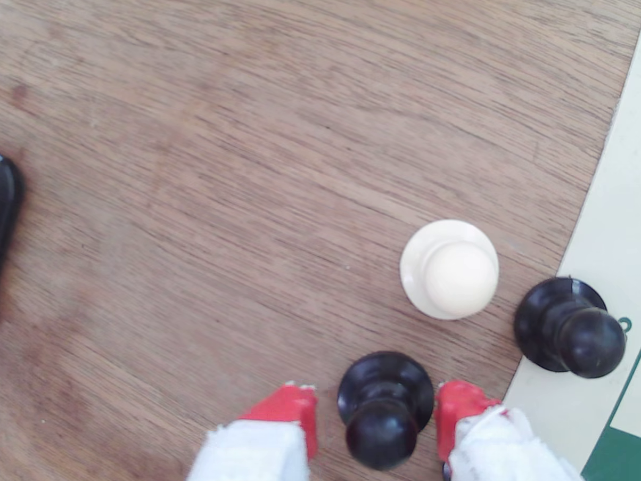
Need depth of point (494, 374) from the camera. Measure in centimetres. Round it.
about 12 cm
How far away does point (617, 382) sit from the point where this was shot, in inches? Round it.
about 5 in
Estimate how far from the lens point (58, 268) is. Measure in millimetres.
about 135 mm
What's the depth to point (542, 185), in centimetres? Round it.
about 12 cm
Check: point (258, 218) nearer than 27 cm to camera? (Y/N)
Y
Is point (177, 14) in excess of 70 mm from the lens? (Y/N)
Y
